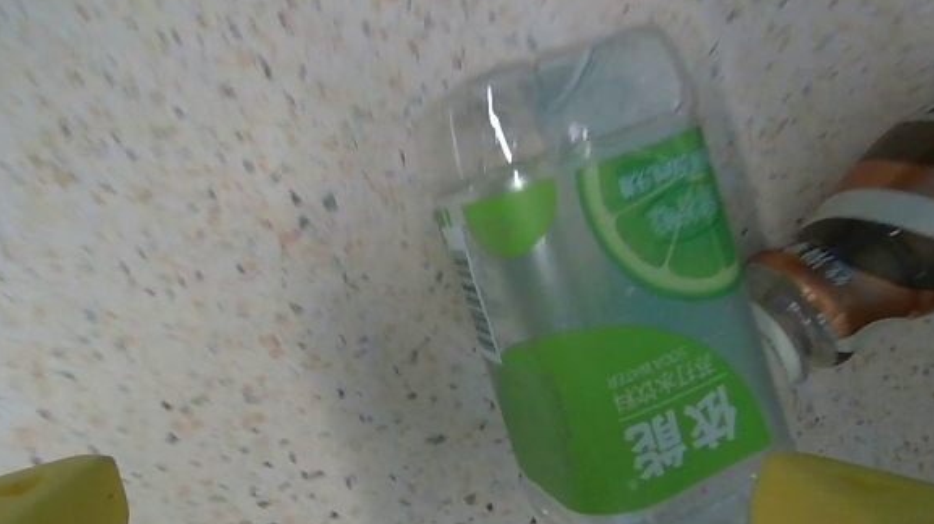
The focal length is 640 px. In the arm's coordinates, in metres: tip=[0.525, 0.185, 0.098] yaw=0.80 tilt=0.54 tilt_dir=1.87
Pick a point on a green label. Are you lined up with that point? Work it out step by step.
Green label: pixel (617, 358)
Where the gripper would land: (352, 382)
Error right in the image ≈ 0.045 m
Error up in the image ≈ 0.013 m
Image right, in the arm's axes = (cos(yaw), sin(yaw)) = (cos(0.80), sin(0.80)) = (0.697, 0.717)
Image up, in the arm's axes = (-sin(yaw), cos(yaw)) = (-0.717, 0.697)
Move = error right × image right + error up × image up = 0.045 × (0.697, 0.717) + 0.013 × (-0.717, 0.697) = (0.022, 0.041) m
Target = tip + move = (0.525, 0.185) + (0.022, 0.041) = (0.547, 0.226) m
Distance to move = √(0.022² + 0.041²) = 0.047 m
Lined up (within 0.02 m)? 0.047 ≥ 0.02, so no
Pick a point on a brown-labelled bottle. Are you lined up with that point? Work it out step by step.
Brown-labelled bottle: pixel (861, 251)
Where the gripper would land: (352, 382)
Error right in the image ≈ 0.131 m
Error up in the image ≈ 0.033 m
Image right, in the arm's axes = (cos(yaw), sin(yaw)) = (cos(0.80), sin(0.80)) = (0.697, 0.717)
Image up, in the arm's axes = (-sin(yaw), cos(yaw)) = (-0.717, 0.697)
Move = error right × image right + error up × image up = 0.131 × (0.697, 0.717) + 0.033 × (-0.717, 0.697) = (0.068, 0.117) m
Target = tip + move = (0.525, 0.185) + (0.068, 0.117) = (0.593, 0.302) m
Distance to move = √(0.068² + 0.117²) = 0.135 m
Lined up (within 0.02 m)? 0.135 ≥ 0.02, so no
